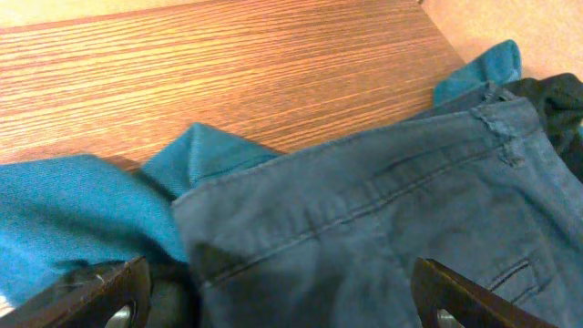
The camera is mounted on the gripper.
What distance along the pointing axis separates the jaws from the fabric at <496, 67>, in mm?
155
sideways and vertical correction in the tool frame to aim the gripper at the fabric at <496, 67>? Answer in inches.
right: 6.0 and up: 1.8
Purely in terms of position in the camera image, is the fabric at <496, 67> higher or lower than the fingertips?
higher
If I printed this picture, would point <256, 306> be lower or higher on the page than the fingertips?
lower
